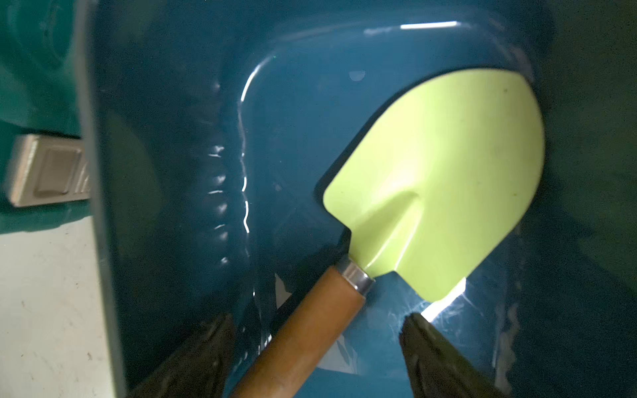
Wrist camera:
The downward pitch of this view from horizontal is 76 deg.
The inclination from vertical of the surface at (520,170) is 85 deg.
